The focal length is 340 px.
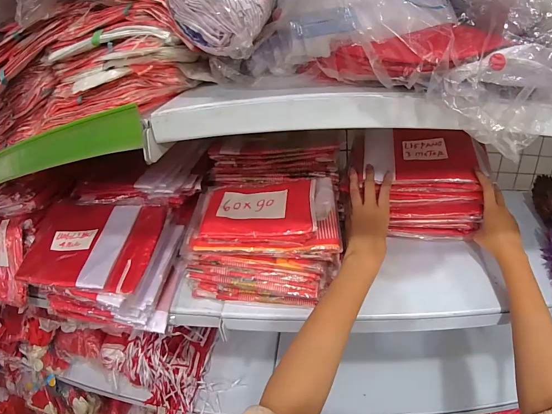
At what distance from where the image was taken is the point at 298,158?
55.1cm

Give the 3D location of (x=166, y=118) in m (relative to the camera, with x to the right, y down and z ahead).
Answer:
(-0.112, -0.085, 0.319)

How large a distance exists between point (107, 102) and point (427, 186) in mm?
484

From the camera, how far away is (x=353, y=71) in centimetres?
27.3

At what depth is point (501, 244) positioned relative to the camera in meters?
0.413

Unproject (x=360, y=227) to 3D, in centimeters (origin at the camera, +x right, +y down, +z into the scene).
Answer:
(12.4, 3.0, 49.3)

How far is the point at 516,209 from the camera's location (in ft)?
1.927

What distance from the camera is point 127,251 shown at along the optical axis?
19.66 inches

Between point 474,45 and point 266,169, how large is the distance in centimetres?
40.0

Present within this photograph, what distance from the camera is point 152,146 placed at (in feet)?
1.066

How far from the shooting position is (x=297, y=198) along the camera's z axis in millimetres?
489

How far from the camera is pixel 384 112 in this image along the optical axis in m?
0.277

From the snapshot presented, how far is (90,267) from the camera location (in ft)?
1.560

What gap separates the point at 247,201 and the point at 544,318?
0.449 metres

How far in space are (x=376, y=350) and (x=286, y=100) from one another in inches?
27.16

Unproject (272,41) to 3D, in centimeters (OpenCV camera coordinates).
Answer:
(-1.3, -17.4, 33.3)

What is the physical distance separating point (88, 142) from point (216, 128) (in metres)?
0.268

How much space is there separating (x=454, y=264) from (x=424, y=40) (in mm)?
399
